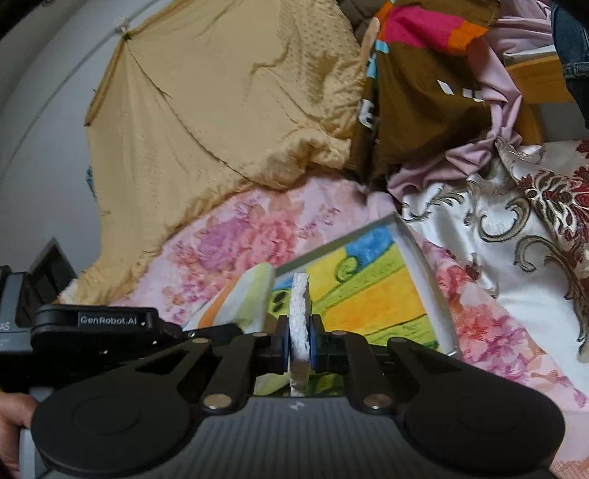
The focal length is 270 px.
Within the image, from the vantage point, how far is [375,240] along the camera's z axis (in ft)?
1.11

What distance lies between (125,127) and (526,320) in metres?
1.24

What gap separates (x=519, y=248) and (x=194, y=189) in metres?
0.68

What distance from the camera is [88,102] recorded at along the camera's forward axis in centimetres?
87.7

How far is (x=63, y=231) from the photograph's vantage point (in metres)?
1.13

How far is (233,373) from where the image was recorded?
68 mm

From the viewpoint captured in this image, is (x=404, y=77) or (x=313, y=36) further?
(x=313, y=36)

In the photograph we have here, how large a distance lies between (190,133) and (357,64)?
544 mm

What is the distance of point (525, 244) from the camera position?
0.509ft

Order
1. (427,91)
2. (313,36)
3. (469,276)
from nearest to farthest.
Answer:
(469,276), (427,91), (313,36)

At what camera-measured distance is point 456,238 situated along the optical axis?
0.855ft

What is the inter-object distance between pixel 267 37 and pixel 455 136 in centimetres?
77.5

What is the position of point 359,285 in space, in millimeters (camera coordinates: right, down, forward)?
(69, 33, 301)

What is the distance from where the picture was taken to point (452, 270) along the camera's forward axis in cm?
21.6

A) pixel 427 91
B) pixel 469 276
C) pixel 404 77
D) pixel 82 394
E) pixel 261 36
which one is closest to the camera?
pixel 82 394

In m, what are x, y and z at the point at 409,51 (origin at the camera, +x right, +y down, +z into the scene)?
(0.153, -0.279, 0.272)

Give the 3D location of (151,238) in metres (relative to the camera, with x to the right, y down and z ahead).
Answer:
(-0.403, -0.046, 0.677)

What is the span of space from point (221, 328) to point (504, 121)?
37.2cm

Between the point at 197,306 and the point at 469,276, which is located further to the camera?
the point at 197,306

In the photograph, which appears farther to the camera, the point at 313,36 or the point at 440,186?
the point at 313,36

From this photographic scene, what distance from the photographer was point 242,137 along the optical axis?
69.1 cm

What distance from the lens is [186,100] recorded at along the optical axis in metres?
0.76
